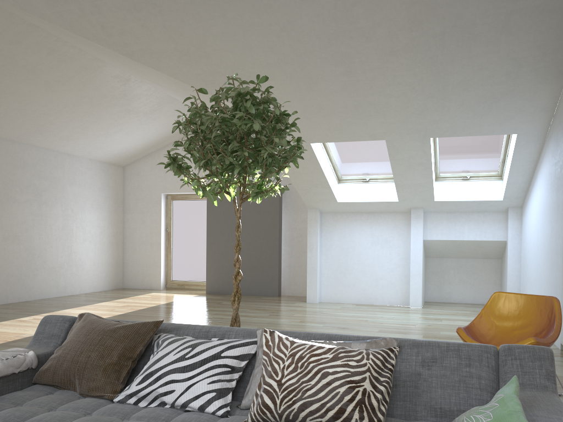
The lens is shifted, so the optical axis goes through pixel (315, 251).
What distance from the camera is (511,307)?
3904 mm

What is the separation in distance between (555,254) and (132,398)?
490cm

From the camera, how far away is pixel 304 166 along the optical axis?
7.44 m

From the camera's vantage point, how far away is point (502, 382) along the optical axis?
1.93 m

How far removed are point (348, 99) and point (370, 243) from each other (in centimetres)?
341

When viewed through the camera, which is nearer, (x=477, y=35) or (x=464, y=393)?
(x=464, y=393)

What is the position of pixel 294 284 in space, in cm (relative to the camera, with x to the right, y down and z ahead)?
(-43, 69, 1003)

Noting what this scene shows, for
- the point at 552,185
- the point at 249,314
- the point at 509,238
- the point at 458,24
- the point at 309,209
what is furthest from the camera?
the point at 309,209

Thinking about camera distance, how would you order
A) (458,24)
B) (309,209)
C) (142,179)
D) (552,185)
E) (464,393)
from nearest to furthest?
(464,393)
(458,24)
(552,185)
(309,209)
(142,179)

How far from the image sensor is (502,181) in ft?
25.4

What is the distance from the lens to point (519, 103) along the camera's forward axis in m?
5.54

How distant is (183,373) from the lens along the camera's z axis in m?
2.02

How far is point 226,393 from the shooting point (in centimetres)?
199

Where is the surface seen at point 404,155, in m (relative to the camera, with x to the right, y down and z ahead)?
(1.25, -1.35, 6.83)

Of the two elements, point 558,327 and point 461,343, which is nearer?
point 461,343

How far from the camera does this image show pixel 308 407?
1.73 metres

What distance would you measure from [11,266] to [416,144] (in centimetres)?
698

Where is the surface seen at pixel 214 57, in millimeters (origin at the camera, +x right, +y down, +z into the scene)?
(-1117, -2144, 5389)

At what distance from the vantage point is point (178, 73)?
572cm

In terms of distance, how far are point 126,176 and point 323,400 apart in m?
10.6

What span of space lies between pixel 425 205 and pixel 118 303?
5.57m

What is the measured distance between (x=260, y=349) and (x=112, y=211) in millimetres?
9685

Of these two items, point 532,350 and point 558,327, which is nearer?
point 532,350
